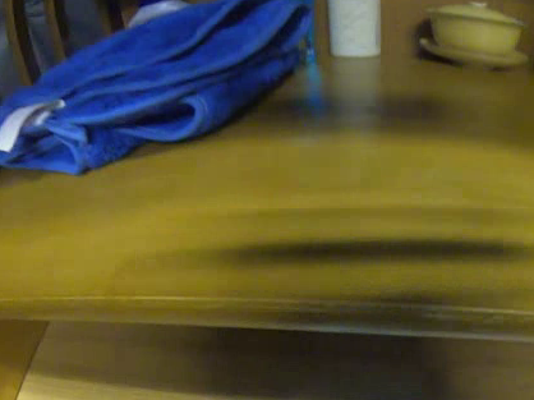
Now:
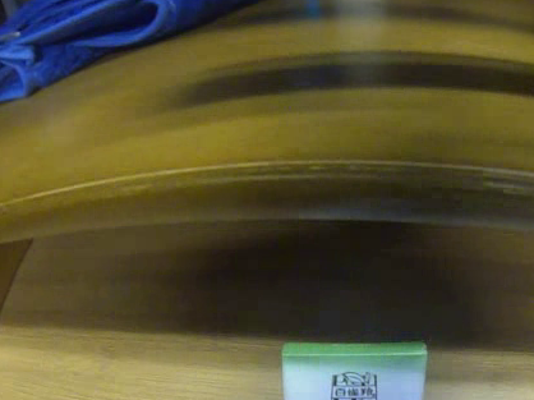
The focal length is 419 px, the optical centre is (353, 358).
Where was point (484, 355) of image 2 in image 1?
out of view
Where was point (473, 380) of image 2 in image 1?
out of view
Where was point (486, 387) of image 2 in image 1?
out of view
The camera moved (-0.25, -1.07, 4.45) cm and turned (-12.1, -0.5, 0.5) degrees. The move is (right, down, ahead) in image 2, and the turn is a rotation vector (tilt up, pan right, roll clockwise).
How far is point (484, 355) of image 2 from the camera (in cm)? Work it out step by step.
Match in image 1: out of view, so can't triangulate
Depth ≈ 17.3 cm
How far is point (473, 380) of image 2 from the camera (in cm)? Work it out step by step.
Match in image 1: out of view, so can't triangulate
Depth ≈ 16.9 cm
